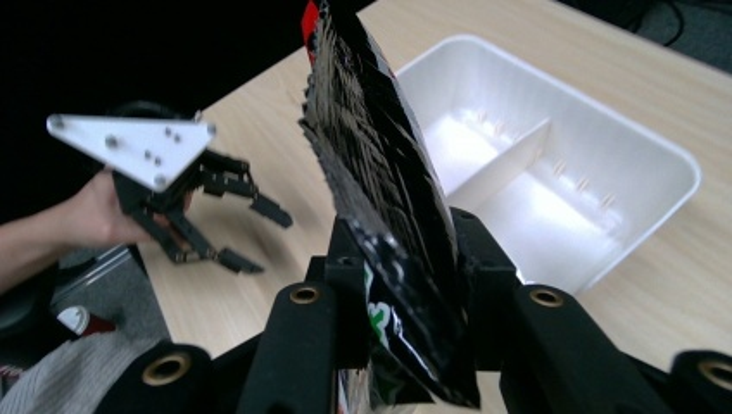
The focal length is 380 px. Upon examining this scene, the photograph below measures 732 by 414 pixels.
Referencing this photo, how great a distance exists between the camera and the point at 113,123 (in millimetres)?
246

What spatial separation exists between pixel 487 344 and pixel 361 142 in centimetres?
5.1

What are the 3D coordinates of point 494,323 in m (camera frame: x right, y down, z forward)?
(0.027, 0.024, 0.078)

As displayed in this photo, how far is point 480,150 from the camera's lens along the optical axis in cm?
38.9

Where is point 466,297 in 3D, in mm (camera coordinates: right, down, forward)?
(21, 19, 78)

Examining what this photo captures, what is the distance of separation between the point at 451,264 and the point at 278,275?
0.317 metres

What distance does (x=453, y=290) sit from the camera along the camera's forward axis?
0.256 ft

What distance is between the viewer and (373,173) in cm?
8.2

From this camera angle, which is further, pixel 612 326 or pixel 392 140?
pixel 612 326

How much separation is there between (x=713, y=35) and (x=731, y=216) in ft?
4.321

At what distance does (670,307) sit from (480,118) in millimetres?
235

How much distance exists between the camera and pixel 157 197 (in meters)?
0.290

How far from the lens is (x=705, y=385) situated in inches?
2.10

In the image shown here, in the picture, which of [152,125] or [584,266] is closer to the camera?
[152,125]

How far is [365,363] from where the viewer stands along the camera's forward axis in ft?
0.263

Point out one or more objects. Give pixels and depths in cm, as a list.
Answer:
- bag (380,181): 8.1 cm

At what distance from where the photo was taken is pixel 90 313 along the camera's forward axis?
3.603 ft

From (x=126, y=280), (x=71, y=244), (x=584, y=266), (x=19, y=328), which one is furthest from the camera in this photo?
(x=126, y=280)
